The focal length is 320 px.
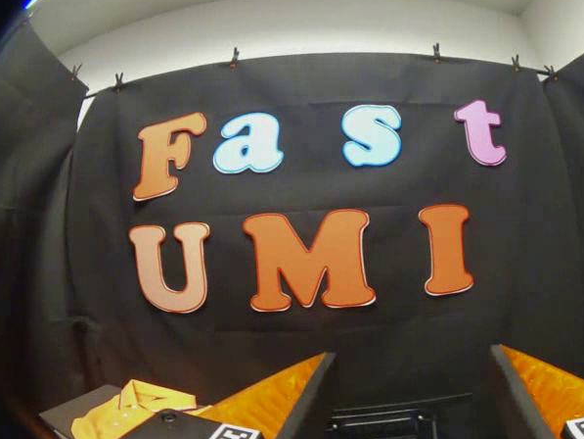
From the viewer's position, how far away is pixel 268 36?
1737mm

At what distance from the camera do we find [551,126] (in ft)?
3.12

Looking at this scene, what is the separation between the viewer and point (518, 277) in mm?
848

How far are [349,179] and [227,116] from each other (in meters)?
0.56

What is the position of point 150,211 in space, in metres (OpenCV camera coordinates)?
(-0.537, -0.036, 1.107)

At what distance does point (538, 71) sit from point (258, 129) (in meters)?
1.33

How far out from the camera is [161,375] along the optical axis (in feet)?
3.27

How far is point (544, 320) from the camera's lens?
0.79 metres

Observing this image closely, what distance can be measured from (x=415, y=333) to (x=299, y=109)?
96.5cm

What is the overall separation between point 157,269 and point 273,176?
1.796 feet

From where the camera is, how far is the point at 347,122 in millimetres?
1074

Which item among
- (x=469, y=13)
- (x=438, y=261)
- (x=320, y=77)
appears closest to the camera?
(x=438, y=261)

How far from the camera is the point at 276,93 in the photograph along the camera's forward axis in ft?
3.81

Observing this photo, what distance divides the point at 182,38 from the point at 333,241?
78.27 inches

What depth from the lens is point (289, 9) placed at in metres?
1.79

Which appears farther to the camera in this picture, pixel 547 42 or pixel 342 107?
pixel 547 42

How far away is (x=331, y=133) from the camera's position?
107.3 cm

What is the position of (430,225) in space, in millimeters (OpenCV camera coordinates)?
(429, 22, 930)

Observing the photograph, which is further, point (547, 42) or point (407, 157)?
point (547, 42)

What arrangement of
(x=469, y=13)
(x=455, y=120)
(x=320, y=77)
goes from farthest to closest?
(x=469, y=13) → (x=320, y=77) → (x=455, y=120)

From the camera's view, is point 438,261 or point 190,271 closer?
point 438,261

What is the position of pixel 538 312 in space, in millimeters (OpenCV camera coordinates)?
(805, 375, 805)

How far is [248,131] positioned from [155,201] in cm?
44.4
